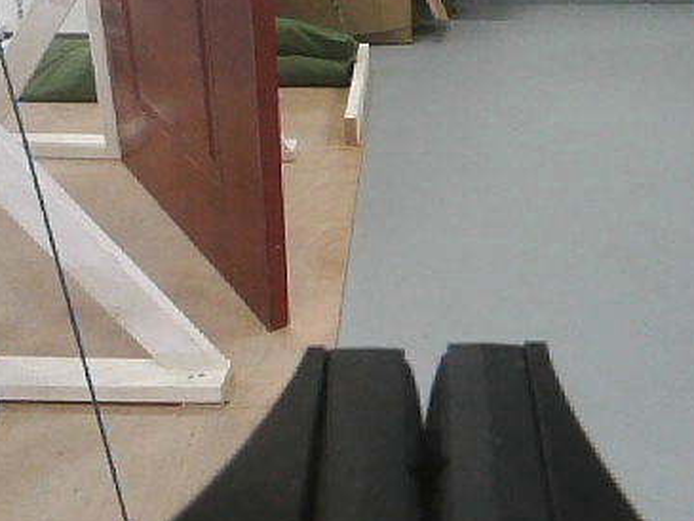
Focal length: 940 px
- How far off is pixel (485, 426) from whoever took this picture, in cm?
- about 10.4 centimeters
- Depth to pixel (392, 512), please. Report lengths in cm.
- about 9.7 centimeters
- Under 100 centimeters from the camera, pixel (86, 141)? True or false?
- false
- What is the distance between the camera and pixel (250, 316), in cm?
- about 179.5 centimeters
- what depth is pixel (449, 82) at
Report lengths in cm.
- about 294.4 centimeters
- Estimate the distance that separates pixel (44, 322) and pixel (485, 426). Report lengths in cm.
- about 177.7 centimeters
